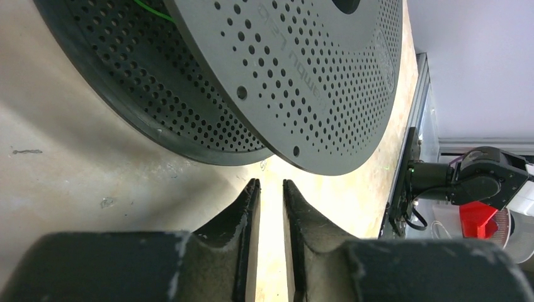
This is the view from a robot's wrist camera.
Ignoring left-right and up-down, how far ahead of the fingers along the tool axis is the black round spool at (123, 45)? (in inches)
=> I'd say 0.8 in.
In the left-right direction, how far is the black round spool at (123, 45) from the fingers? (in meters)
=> From here, 0.059 m left.
